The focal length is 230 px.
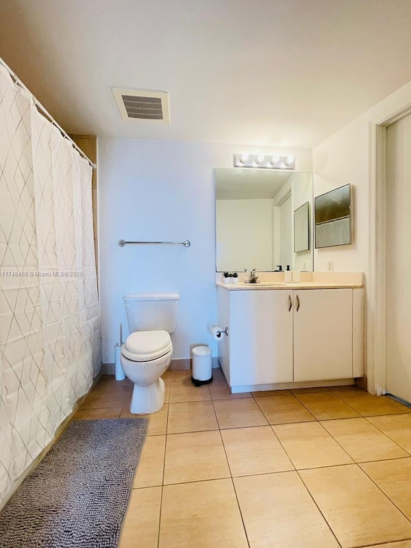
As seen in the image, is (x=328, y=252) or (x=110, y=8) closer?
(x=110, y=8)

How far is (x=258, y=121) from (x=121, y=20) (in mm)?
1129

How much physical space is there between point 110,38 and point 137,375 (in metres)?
1.85

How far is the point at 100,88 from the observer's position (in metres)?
1.50

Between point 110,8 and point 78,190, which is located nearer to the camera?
point 110,8

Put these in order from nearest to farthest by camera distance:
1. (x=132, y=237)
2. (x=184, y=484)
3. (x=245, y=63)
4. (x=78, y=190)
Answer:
1. (x=184, y=484)
2. (x=245, y=63)
3. (x=78, y=190)
4. (x=132, y=237)

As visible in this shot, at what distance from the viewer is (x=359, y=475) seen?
106 centimetres

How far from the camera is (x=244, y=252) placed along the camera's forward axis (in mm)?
2280

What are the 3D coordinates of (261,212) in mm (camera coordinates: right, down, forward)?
(553, -608, 2288)

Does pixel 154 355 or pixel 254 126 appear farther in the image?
pixel 254 126

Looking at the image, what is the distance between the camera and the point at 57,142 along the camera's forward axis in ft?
4.52

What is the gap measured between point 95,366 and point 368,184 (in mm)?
2610

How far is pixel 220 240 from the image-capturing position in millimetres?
2251

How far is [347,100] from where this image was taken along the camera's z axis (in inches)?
63.9

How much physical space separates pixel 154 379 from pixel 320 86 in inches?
85.7

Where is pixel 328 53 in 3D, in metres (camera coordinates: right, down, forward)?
(0.66, -1.19, 1.24)

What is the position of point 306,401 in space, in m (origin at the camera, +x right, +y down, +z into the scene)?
(0.74, 0.94, 1.69)

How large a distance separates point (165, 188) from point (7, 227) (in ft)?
4.67

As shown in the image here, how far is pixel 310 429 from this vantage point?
1379 millimetres

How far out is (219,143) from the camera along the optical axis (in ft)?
7.28

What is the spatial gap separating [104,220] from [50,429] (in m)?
1.59

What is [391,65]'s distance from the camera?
1326mm

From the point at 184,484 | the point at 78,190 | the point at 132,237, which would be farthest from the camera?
the point at 132,237
